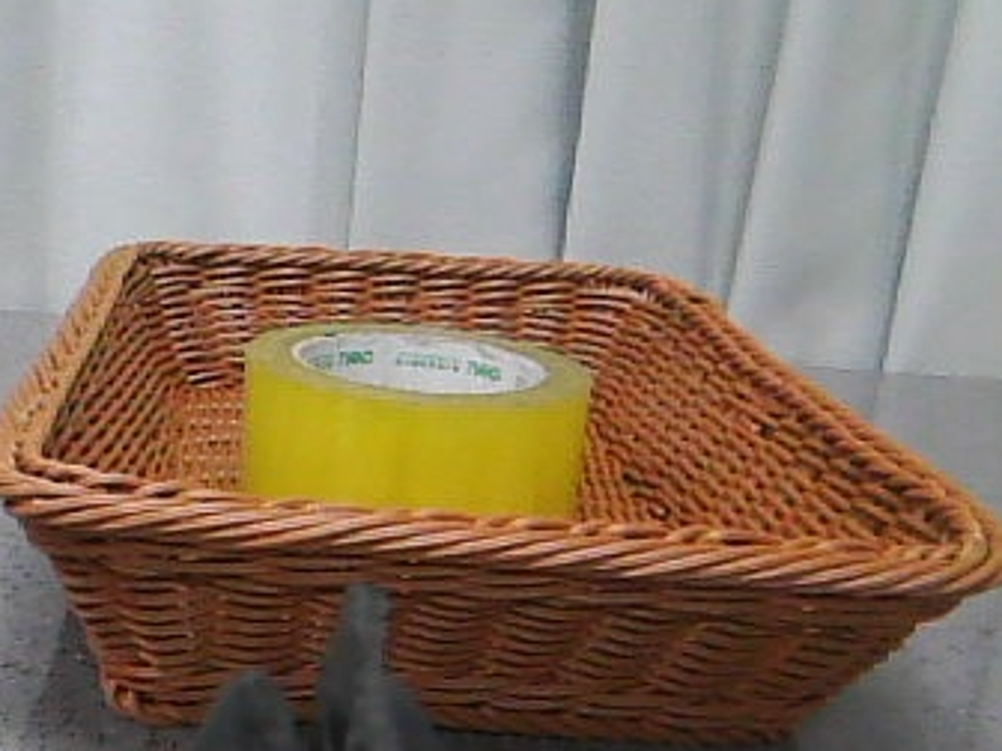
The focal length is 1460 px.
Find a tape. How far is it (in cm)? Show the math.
Pixel: (416, 418)
Edges: (245, 407), (587, 430)
Span in the image = sqrt((587 - 245)^2 + (430 - 407)^2) = 343 px
Physical span ≈ 10.5 cm
Distance from the camera = focal length * physical span / span in the image = 1460 * 10.5 / 343 = 44.7 cm
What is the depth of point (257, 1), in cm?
73.8
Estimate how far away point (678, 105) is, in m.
0.765
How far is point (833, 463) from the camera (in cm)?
41.9
